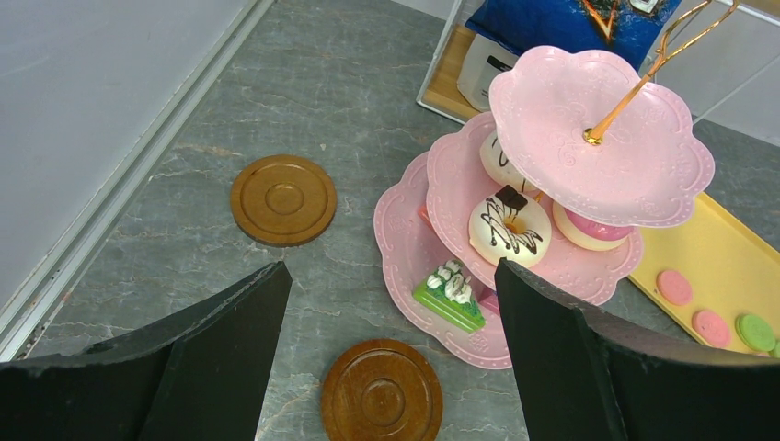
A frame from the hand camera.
Query: If you stood in front of the camera looking at it, would the pink donut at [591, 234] be on your right?
Result: no
Query: Which direction in the camera image, right or left, would you advise sending the gripper so it ends up nearer the pink donut?
Result: right
